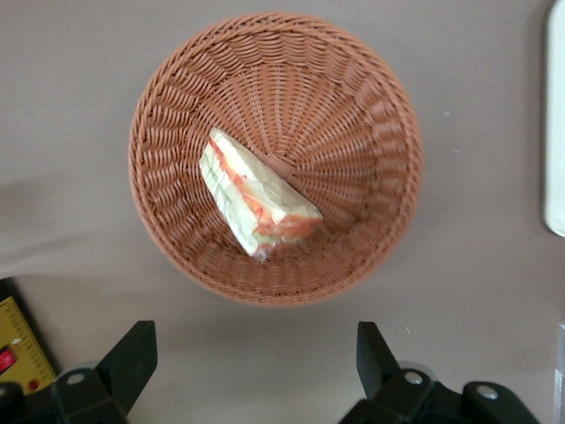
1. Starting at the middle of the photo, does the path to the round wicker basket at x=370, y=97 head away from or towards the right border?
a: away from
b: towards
b: towards
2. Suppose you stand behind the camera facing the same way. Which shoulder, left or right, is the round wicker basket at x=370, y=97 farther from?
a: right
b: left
b: left
